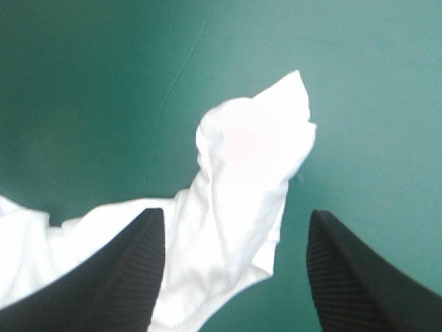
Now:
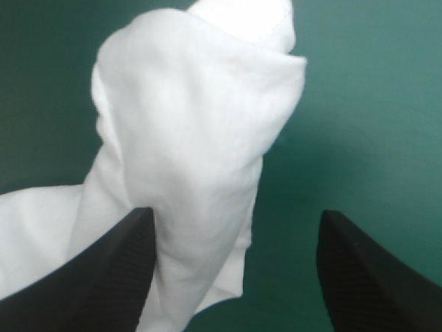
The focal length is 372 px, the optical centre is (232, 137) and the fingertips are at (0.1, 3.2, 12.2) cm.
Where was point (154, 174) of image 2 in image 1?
[228, 187]
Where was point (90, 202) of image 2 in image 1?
[189, 202]
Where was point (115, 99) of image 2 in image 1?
[210, 145]
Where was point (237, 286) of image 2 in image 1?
[270, 268]
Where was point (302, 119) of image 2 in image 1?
[313, 164]
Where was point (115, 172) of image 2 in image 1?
[205, 185]
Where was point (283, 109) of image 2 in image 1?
[302, 151]
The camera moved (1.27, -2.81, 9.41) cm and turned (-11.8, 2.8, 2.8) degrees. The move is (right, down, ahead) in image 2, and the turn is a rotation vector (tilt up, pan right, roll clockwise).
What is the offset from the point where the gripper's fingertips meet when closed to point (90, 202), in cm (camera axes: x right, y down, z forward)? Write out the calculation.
Same point in image 1: (189, 202)
Lens distortion: small
Corrected for the turn = (189, 202) rotated by (11.8, -2.8, -2.8) degrees = (173, 127)
Disparity in x = 173 - 90 = 83 px
Pixels from centre = 173 - 232 = -59 px
Depth = (focal length · move right - pixels from centre · move ahead) / disparity = (372 · 1.27 - (-59) · 9.41) / 83 = (472.44 - (-555.19)) / 83 = 1027.63 / 83 = 12.4 cm
Right of the camera = (x - centre x) · depth / focal length = (90 - 232) · 12.4 / 372 = -4.7 cm
Down from the camera = (y - centre y) · depth / focal length = (202 - 137) · 12.4 / 372 = 2.2 cm
Offset = (right, down, depth) - fingertips = (-4.7, 2.2, 12.4) - (0.1, 3.2, 12.2) = (-4.8, -1.0, 0.2) cm
Between the fingers? maybe
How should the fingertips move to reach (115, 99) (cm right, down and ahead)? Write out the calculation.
Same point in image 1: (210, 145)
Lens distortion: small
Corrected for the turn = (210, 145) rotated by (11.8, -2.8, -2.8) degrees = (190, 69)
Disparity in x = 190 - 115 = 75 px
Pixels from centre = 190 - 232 = -42 px
Depth = (focal length · move right - pixels from centre · move ahead) / disparity = (372 · 1.27 - (-42) · 9.41) / 75 = (472.44 - (-395.22)) / 75 = 867.66 / 75 = 11.6 cm
Right of the camera = (x - centre x) · depth / focal length = (115 - 232) · 11.6 / 372 = -3.6 cm
Down from the camera = (y - centre y) · depth / focal length = (99 - 137) · 11.6 / 372 = -1.2 cm
Offset = (right, down, depth) - fingertips = (-3.6, -1.2, 11.6) - (0.1, 3.2, 12.2) = (-3.7, -4.4, -0.6) cm
Between the fingers? no
